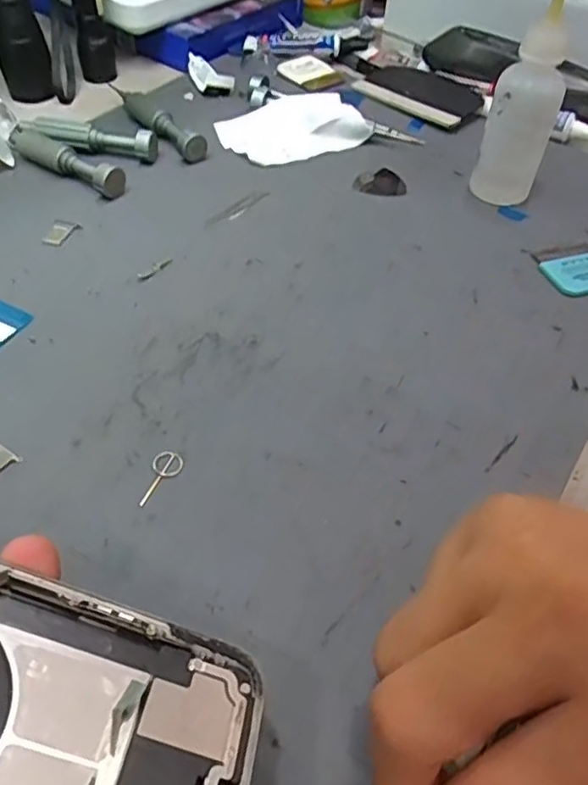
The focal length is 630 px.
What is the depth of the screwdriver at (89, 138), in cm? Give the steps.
Opposite edges: (21, 123), (158, 148)
Real span parallel to the image plane ~ 8.4 cm
Span in the image = sqrt((158 - 21)**2 + (148 - 123)**2) = 139 px
Distance from the camera = focal length * real span / span in the image = 630 * 8.4 / 139 = 38.1 cm
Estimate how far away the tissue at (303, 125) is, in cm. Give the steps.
Opposite edges: (222, 146), (360, 112)
Real span parallel to the image plane ~ 9.0 cm
Span in the image = sqrt((360 - 222)**2 + (146 - 112)**2) = 142 px
Distance from the camera = focal length * real span / span in the image = 630 * 9.0 / 142 = 39.9 cm
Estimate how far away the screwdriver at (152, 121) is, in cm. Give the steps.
Opposite edges: (111, 83), (204, 159)
Real span parallel to the image plane ~ 7.7 cm
Span in the image = sqrt((204 - 111)**2 + (159 - 83)**2) = 120 px
Distance from the camera = focal length * real span / span in the image = 630 * 7.7 / 120 = 40.4 cm
